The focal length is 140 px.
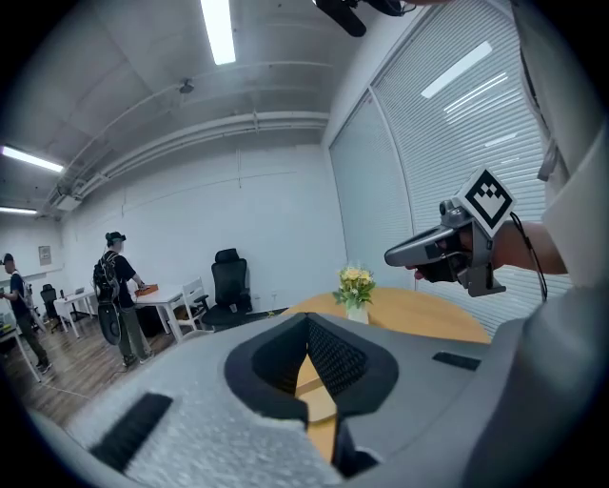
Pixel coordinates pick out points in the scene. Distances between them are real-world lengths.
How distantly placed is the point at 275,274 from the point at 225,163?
6.217 ft

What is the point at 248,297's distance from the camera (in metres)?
1.722

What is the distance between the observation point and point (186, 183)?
5.958 feet

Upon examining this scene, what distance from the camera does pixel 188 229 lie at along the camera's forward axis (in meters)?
1.851

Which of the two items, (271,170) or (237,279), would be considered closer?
(237,279)

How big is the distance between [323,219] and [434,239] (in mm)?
2011

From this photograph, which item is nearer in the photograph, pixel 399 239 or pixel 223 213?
pixel 399 239

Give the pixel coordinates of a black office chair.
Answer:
[229, 281]

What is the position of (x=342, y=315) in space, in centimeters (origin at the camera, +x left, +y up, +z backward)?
(-19.5, -37.8, -69.3)

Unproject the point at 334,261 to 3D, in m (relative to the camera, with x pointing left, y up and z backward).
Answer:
(-0.455, -0.290, -2.172)

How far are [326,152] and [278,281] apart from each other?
2139 millimetres

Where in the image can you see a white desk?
(163, 300)

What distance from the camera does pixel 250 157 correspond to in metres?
1.981

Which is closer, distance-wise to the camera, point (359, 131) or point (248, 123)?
point (359, 131)

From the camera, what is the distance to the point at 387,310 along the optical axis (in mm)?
652

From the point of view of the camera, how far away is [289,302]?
214.9 cm

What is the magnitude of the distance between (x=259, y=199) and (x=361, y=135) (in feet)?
5.068

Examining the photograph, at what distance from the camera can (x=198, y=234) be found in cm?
188.2

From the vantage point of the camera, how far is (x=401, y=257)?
196mm
